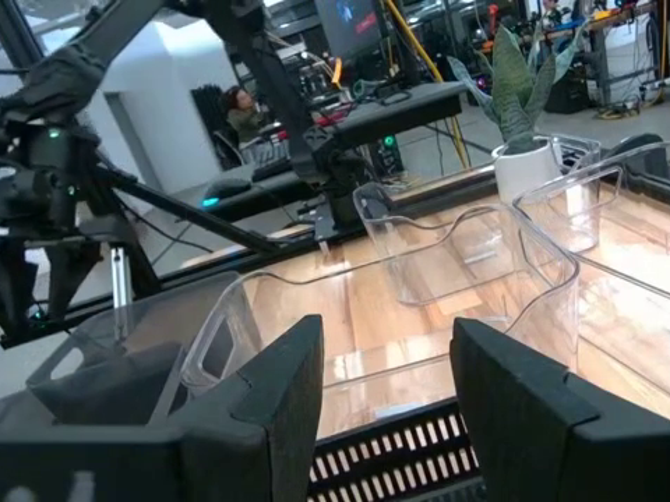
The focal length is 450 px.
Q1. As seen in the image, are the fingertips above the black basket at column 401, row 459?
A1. yes

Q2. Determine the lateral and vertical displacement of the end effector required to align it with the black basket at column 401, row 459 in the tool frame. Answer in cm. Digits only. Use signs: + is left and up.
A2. -1.9, -15.0

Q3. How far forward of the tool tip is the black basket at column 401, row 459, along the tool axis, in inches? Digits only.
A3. 4.3

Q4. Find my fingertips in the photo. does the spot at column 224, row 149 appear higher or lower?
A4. higher

